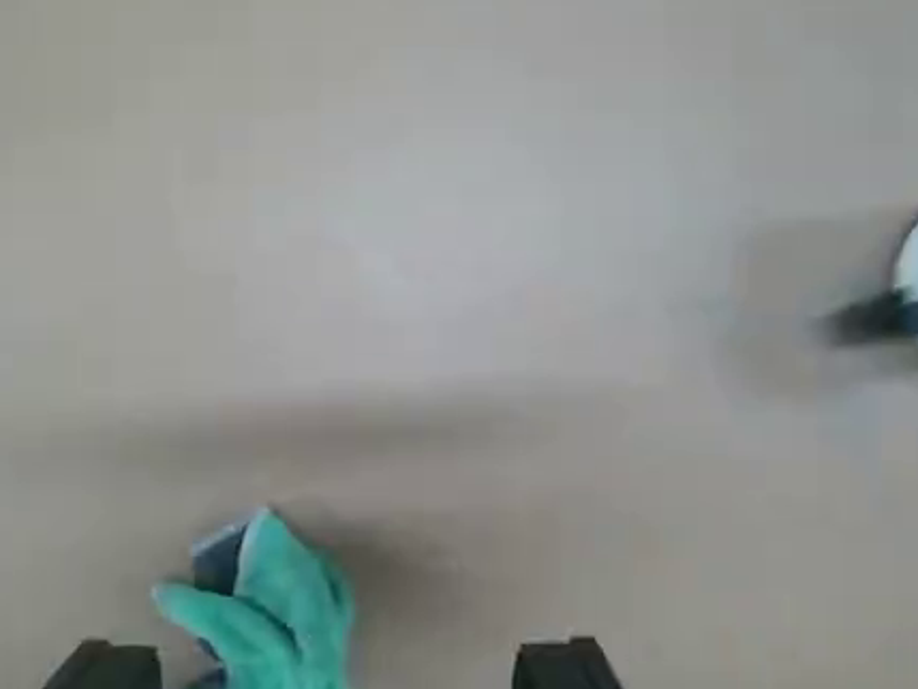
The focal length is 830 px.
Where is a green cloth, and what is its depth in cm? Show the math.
Pixel: (277, 634)
Opposite edges: (227, 678), (354, 611)
Size in the image = sqrt((354 - 227)**2 + (678 - 611)**2) = 144 px
Real size ~ 7.2 cm
Depth = focal length * real size / size in the image = 830 * 7.2 / 144 = 41.5 cm
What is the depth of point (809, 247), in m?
0.43
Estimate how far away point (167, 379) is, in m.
0.43
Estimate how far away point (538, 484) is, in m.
0.44
